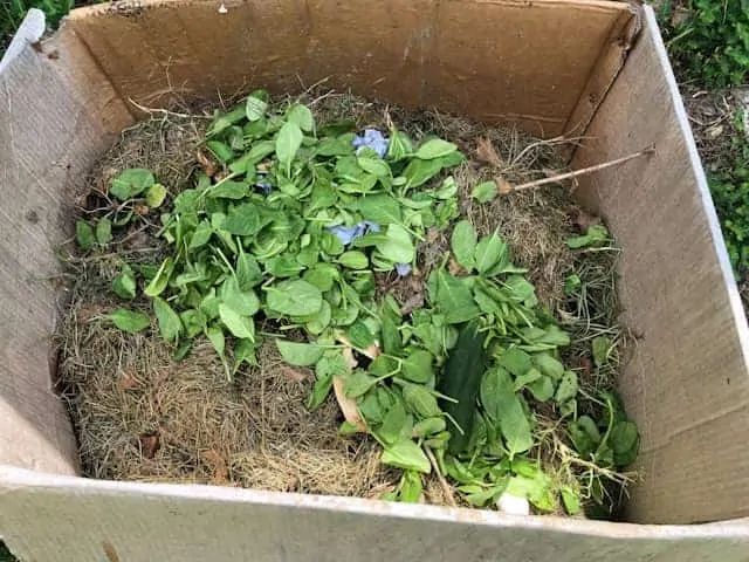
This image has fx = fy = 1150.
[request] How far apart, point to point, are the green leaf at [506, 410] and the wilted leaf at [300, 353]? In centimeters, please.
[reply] Approximately 20.6cm
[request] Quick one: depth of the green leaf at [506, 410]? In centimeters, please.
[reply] Approximately 110.5cm
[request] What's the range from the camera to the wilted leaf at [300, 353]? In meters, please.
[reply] Approximately 1.117m
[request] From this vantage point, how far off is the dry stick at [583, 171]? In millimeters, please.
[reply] Approximately 1201mm
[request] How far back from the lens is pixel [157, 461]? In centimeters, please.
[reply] Approximately 112.7cm
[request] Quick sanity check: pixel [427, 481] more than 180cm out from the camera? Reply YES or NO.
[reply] NO
